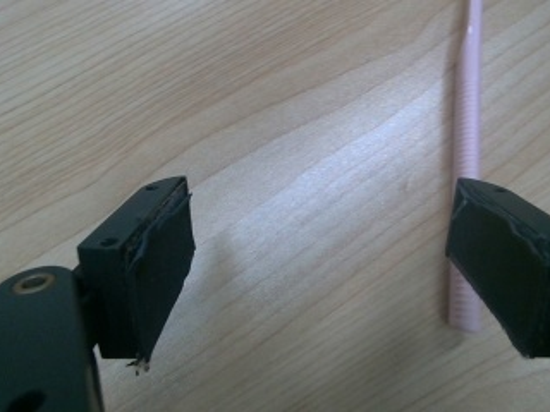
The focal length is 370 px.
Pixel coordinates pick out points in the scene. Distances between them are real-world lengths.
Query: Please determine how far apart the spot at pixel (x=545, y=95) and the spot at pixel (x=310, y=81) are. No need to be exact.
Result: 9 centimeters
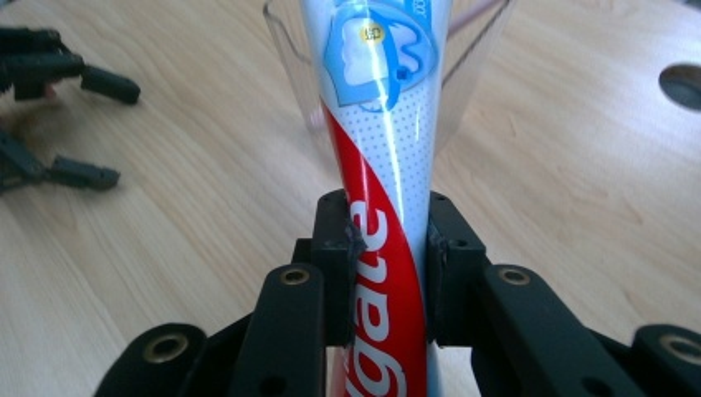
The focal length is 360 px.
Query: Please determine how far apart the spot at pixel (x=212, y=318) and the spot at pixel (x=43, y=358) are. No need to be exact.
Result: 11 centimeters
